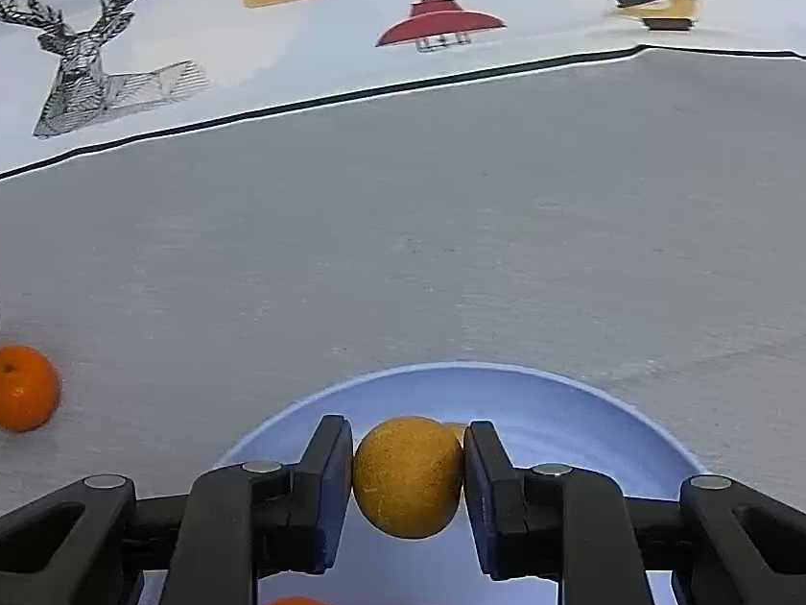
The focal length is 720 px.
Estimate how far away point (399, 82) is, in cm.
41.3
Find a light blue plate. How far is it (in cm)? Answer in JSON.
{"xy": [386, 584], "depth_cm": 23.0}
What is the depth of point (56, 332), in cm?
32.0
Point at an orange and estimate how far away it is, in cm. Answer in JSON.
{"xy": [18, 380], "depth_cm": 27.8}
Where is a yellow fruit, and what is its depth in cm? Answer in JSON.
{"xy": [407, 467], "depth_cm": 12.7}
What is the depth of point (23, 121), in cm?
44.1
